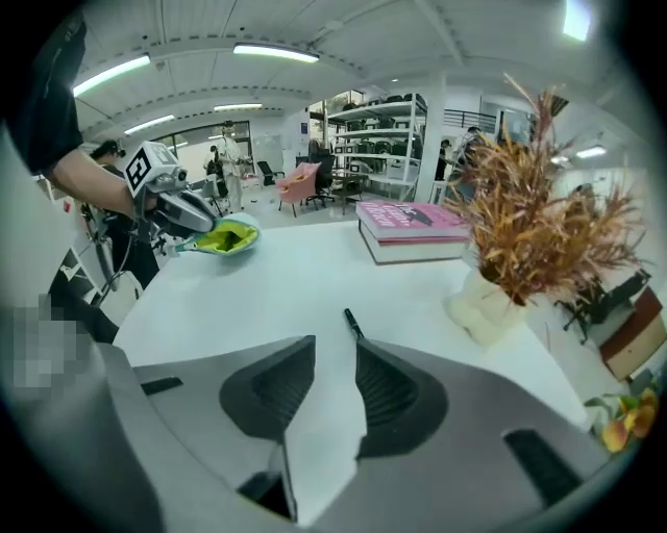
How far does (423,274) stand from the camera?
27.2cm

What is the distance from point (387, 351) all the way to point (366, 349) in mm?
14

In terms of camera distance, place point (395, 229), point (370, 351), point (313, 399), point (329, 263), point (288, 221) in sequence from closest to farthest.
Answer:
point (370, 351) < point (313, 399) < point (395, 229) < point (329, 263) < point (288, 221)

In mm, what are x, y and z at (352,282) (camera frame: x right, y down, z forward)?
(27, 30, 258)

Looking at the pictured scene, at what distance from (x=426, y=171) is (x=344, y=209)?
61.13 inches

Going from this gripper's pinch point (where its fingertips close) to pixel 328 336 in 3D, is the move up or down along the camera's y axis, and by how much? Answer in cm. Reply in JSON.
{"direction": "down", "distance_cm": 3.4}

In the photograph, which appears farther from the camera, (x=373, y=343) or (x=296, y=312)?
(x=296, y=312)

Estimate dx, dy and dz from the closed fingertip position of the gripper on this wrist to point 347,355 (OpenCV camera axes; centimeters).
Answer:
(2.0, 4.8, 5.5)

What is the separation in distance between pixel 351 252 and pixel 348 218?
2.346 metres

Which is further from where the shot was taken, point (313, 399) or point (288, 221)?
point (288, 221)

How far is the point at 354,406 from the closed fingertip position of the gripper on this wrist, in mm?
85

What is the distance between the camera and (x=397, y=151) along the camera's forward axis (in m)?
2.099

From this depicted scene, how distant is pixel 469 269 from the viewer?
0.281 m

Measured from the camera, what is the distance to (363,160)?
285.8 cm

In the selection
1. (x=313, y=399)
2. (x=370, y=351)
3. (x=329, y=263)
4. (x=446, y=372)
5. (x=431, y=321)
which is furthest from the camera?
(x=329, y=263)

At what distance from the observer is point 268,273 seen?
0.274m

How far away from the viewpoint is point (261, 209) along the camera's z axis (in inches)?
116.99

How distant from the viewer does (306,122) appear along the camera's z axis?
13.466 ft

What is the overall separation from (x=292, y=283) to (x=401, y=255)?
0.682 feet

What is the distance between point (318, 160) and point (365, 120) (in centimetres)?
128.0

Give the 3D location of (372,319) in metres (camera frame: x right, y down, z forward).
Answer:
(0.048, 0.072, 0.201)

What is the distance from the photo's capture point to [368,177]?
2.584 metres

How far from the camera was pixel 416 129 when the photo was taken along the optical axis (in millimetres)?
1794

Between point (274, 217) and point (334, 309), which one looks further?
point (274, 217)

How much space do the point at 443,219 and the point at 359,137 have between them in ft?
11.404

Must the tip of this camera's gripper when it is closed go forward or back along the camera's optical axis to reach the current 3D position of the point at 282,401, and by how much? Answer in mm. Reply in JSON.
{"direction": "back", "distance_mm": 37}

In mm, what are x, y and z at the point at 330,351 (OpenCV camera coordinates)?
(-6, 98, 165)
